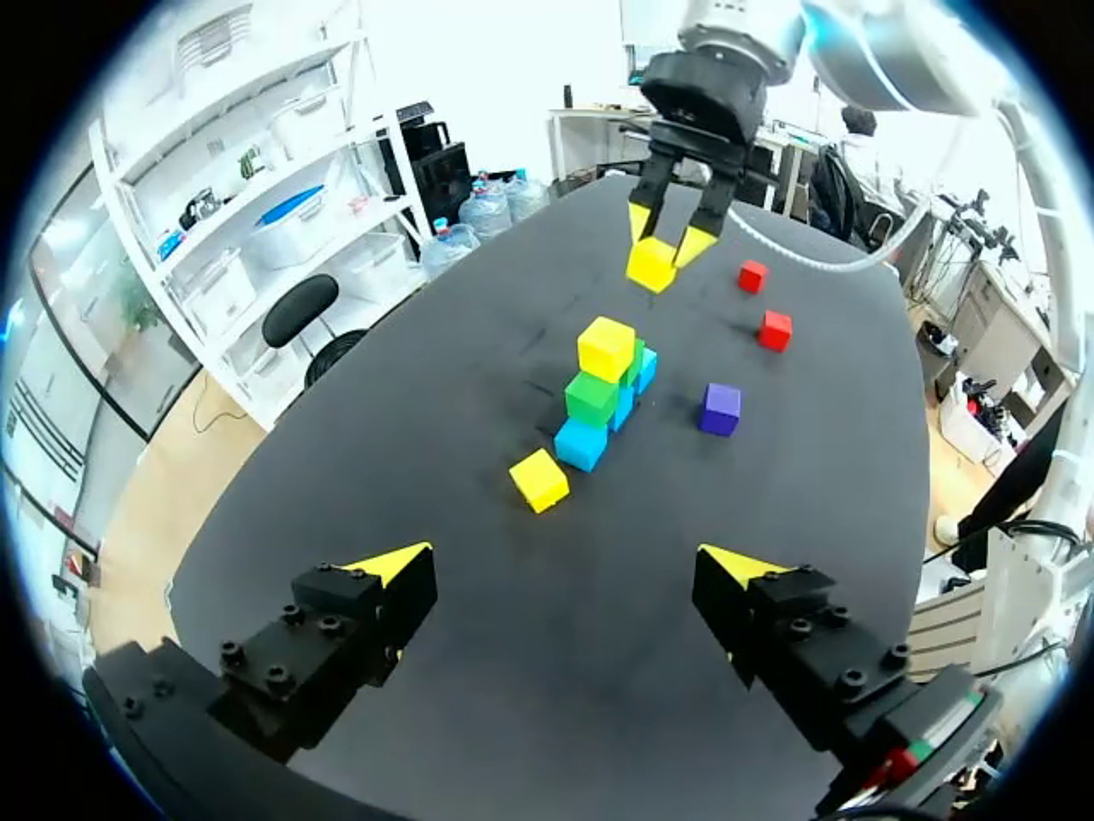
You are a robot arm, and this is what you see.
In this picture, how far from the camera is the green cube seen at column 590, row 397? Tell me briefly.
Roughly 25.0 cm from the viewpoint.

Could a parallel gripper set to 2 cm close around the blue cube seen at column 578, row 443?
No

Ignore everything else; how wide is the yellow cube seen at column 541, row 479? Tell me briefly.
3.1 cm

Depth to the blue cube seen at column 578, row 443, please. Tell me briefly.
I'd say 26.3 cm.

